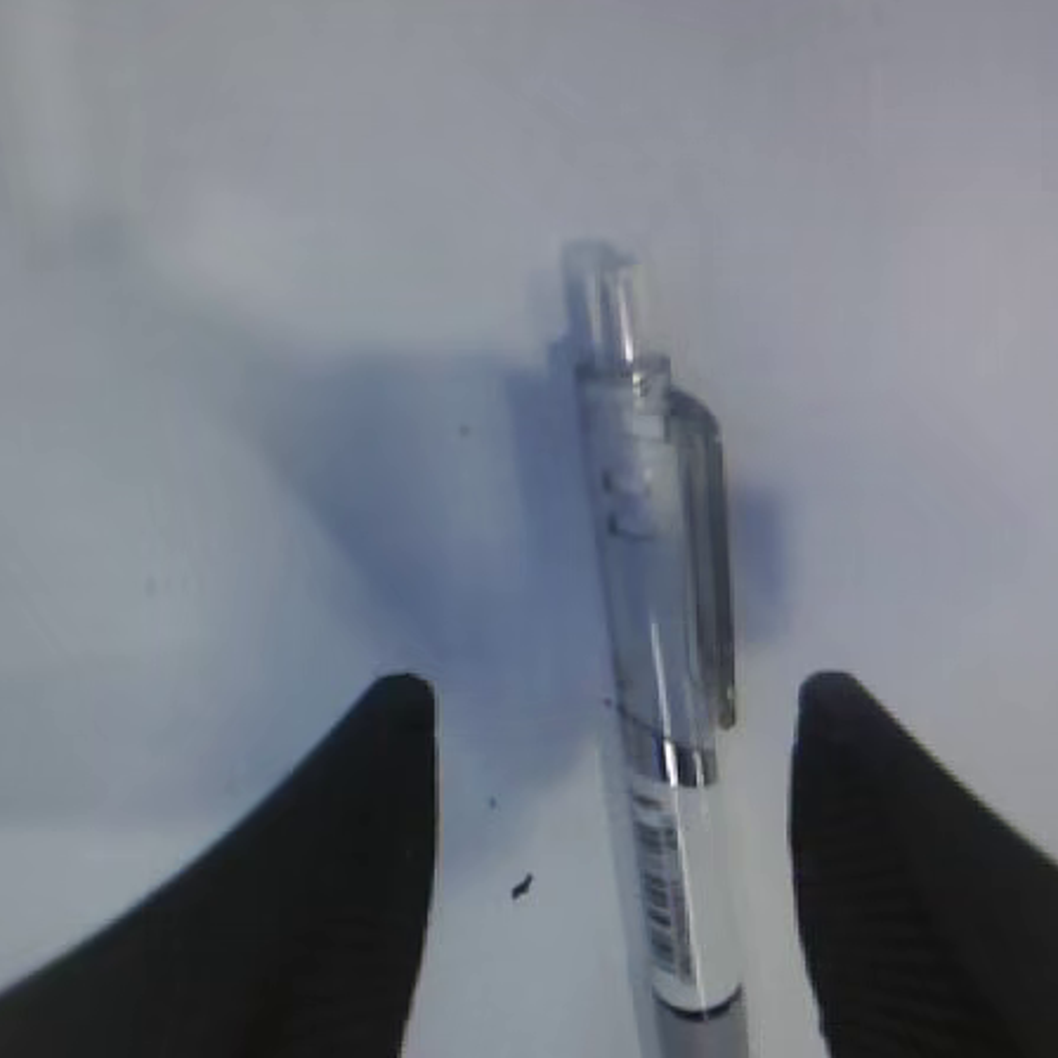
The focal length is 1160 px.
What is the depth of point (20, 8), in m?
0.114
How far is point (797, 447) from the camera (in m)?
0.134
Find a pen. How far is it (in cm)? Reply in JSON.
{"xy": [650, 438], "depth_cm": 12.4}
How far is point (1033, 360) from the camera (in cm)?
13.3
